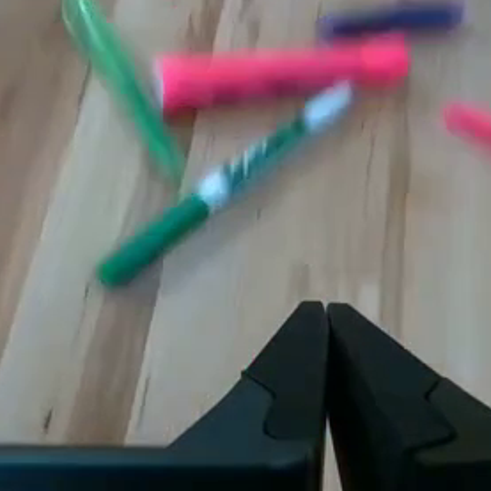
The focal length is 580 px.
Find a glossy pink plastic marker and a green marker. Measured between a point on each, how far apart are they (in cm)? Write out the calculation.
Glossy pink plastic marker: pixel (202, 78), depth ≈ 22.7 cm
Green marker: pixel (218, 187), depth ≈ 21.8 cm
Difference in the image plane ≈ 4.4 cm
Depth difference = 22.7 - 21.8 = 0.9 cm
Straight-line distance = √(difference in the image plane² + depth difference²) = √(4.4² + 0.9²) = 4.5 cm
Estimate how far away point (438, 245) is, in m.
0.255
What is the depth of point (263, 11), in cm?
26.7
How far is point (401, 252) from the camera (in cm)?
24.7
